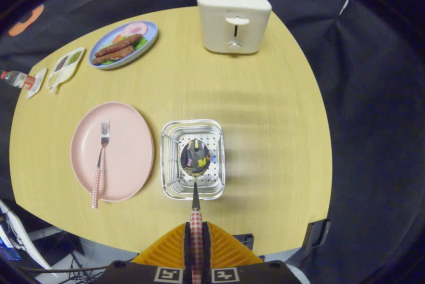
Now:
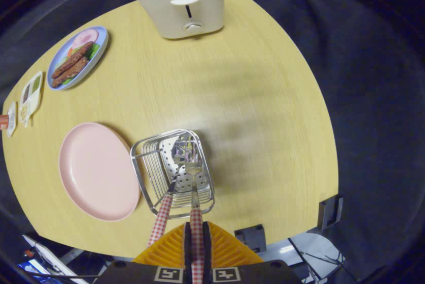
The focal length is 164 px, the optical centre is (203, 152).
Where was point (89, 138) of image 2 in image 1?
[115, 116]
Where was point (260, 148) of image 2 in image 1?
[266, 162]
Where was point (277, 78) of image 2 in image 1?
[294, 105]
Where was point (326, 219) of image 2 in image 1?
[311, 240]
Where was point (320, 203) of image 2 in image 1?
[309, 223]
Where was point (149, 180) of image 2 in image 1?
[161, 168]
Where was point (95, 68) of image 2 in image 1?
[139, 58]
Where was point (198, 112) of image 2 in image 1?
[220, 119]
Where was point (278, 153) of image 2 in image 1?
[280, 169]
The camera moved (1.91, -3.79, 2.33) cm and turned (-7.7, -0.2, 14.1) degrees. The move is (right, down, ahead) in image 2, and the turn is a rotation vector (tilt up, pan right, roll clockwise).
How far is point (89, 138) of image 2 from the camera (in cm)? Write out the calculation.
Match in image 1: (115, 116)
Lens distortion: too large to triangulate
Depth by eye ≈ 25.9 cm
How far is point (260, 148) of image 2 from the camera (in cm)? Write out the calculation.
Match in image 1: (266, 162)
Lens distortion: too large to triangulate
Depth by eye ≈ 24.9 cm
